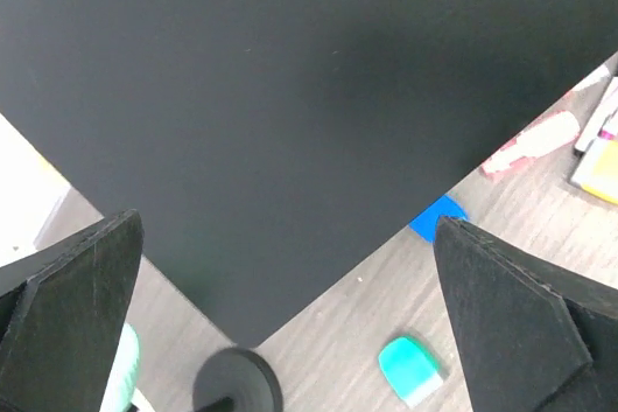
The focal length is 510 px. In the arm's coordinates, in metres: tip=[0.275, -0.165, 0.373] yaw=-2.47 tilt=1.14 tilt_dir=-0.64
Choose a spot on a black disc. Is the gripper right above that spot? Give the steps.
Black disc: at (234, 375)
Spot straight below the gripper: (341, 227)
Error right in the image ≈ -0.259 m
Error up in the image ≈ -0.133 m
Image right, in the arm's axes = (cos(yaw), sin(yaw)) = (cos(-2.47), sin(-2.47)) = (-0.783, -0.622)
Image up, in the arm's axes = (-sin(yaw), cos(yaw)) = (0.622, -0.783)
Move = error right × image right + error up × image up = -0.259 × (-0.783, -0.622) + (-0.133) × (0.622, -0.783) = (0.120, 0.265) m
Goal = tip + move = (0.275, -0.165) + (0.120, 0.265) = (0.395, 0.100) m
Distance to move = √(0.120² + 0.265²) = 0.291 m
Lined up (within 0.02 m)? 0.291 ≥ 0.02, so no
